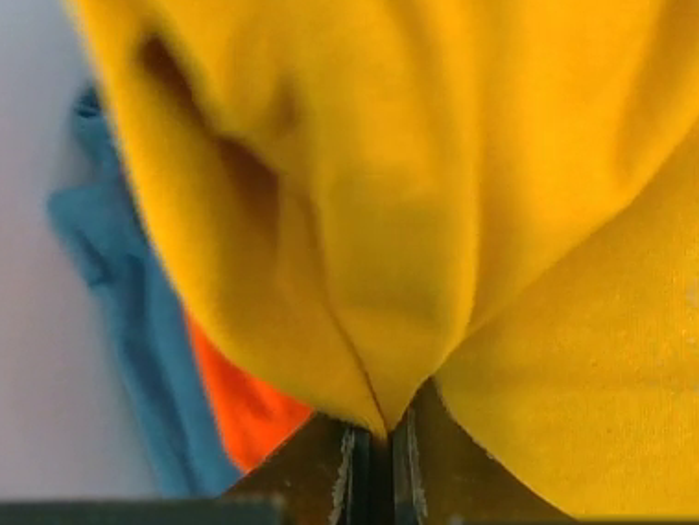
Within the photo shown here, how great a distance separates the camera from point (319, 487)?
0.266 ft

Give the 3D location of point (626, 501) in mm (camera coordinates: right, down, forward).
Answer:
(65, 57, 165)

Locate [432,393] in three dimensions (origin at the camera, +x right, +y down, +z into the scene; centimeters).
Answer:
(1.4, 2.2, 11.8)

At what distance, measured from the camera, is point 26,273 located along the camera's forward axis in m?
0.225

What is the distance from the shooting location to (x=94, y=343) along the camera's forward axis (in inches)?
9.62

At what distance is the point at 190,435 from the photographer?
0.238 meters

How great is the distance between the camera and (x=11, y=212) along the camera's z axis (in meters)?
0.225

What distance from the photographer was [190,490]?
249mm

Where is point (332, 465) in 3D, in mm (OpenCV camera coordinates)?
(-2, 25, 88)

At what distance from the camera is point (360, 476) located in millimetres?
88

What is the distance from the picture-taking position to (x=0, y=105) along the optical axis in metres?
0.228

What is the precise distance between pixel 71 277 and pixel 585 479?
6.71 inches

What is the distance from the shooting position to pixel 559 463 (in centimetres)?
16.5

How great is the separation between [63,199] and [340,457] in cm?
17.2
